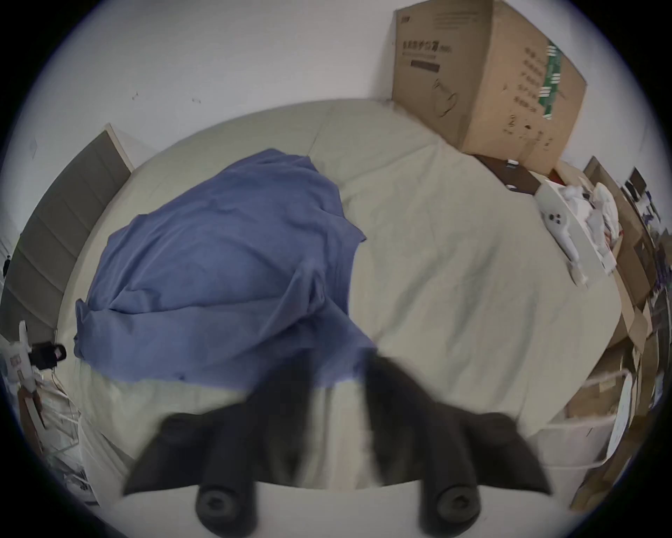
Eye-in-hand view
Of the two, the surface at (407, 335) and the surface at (357, 227), the one nearest the camera is the surface at (407, 335).
Checking the surface at (498, 276) against the surface at (506, 238), the farther from the camera turns out to be the surface at (506, 238).
The surface at (403, 315) appears at a camera distance of 20.1 cm.
The surface at (307, 199) sits 27.3 cm from the camera.
The camera sees the surface at (465, 314) at a depth of 19.7 cm.
